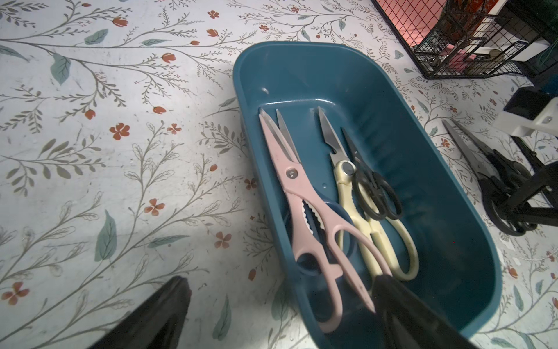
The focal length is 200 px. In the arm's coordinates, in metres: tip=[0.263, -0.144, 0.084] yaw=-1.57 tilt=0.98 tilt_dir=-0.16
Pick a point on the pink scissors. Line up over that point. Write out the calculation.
Pink scissors: pixel (299, 190)
Spot straight below the gripper: (258, 285)
Offset right in the image ≈ 0.031 m
Offset up in the image ≈ 0.071 m
Image right, in the arm's axes = (cos(yaw), sin(yaw)) = (cos(-1.57), sin(-1.57)) = (0.001, -1.000)
Image up, in the arm's axes = (-sin(yaw), cos(yaw)) = (1.000, 0.001)
Move = offset right · image right + offset up · image up = 0.031 · (0.001, -1.000) + 0.071 · (1.000, 0.001) = (0.071, -0.031) m
Target = tip + move = (0.263, -0.144) + (0.071, -0.031) = (0.334, -0.175) m
Length of the move = √(0.071² + (-0.031)²) = 0.077 m
Lined up before the move (within 0.02 m)? 0.077 ≥ 0.02, so no
